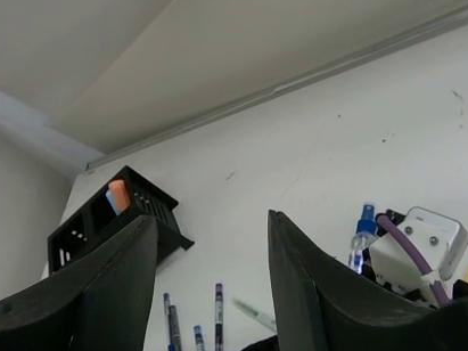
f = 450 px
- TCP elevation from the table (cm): 39
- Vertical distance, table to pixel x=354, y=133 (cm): 0
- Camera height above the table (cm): 49
